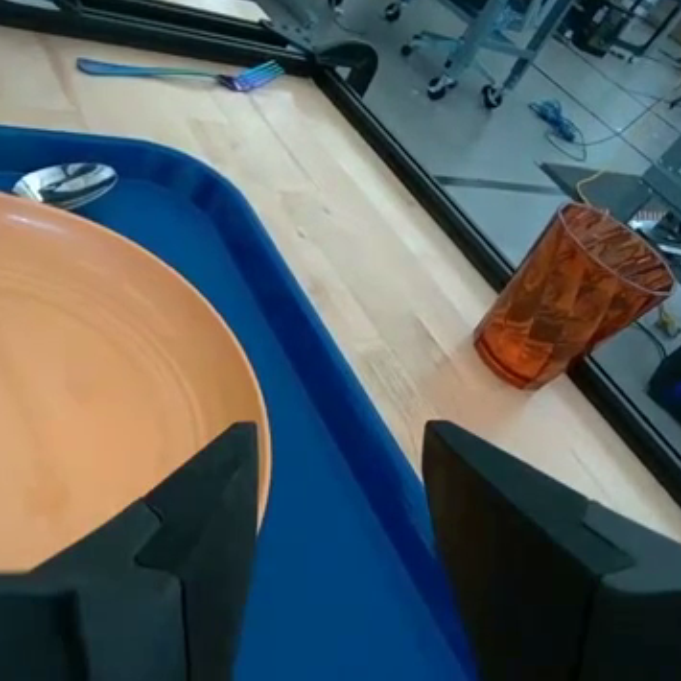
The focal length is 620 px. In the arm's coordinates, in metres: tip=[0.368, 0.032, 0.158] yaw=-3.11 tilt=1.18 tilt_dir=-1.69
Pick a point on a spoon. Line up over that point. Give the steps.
Spoon: pixel (66, 185)
Spot straight below the gripper: below the image
Gap right in the image ≈ -0.093 m
Gap up in the image ≈ 0.256 m
Image right, in the arm's axes = (cos(yaw), sin(yaw)) = (cos(-3.11), sin(-3.11)) = (-1.000, -0.032)
Image up, in the arm's axes = (-sin(yaw), cos(yaw)) = (0.032, -1.000)
Move = gap right × image right + gap up × image up = -0.093 × (-1.000, -0.032) + 0.256 × (0.032, -1.000) = (0.101, -0.253) m
New position = tip + move = (0.368, 0.032) + (0.101, -0.253) = (0.469, -0.221) m
Length of the move = √(0.101² + (-0.253)²) = 0.272 m
Lined up to begin with (within 0.02 m)? 0.272 ≥ 0.02, so no
